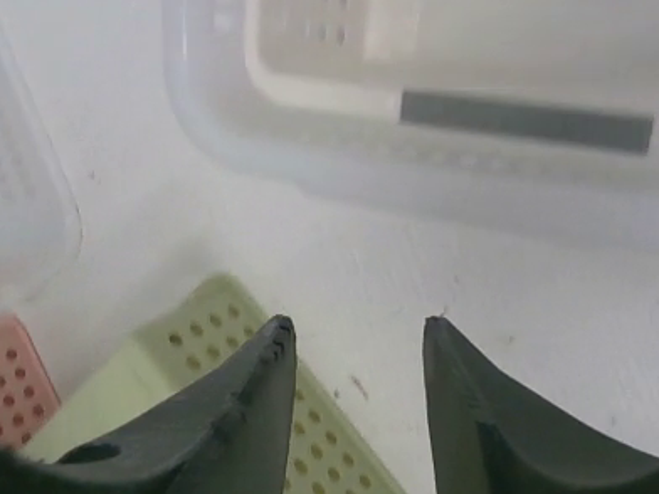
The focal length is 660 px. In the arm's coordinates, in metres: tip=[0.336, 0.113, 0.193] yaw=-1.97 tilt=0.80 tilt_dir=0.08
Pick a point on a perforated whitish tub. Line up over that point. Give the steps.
Perforated whitish tub: pixel (592, 42)
Spot straight below the gripper: (523, 225)
Gap right in the image ≈ 0.025 m
Gap up in the image ≈ 0.081 m
Image right, in the arm's axes = (cos(yaw), sin(yaw)) = (cos(-1.97), sin(-1.97)) = (-0.389, -0.921)
Image up, in the arm's axes = (-sin(yaw), cos(yaw)) = (0.921, -0.389)
Move = gap right × image right + gap up × image up = 0.025 × (-0.389, -0.921) + 0.081 × (0.921, -0.389) = (0.065, -0.055) m
New position = tip + move = (0.336, 0.113) + (0.065, -0.055) = (0.401, 0.058) m
Distance to move = √(0.065² + (-0.055)²) = 0.085 m
Lined up before the move (within 0.02 m)? 0.085 ≥ 0.02, so no
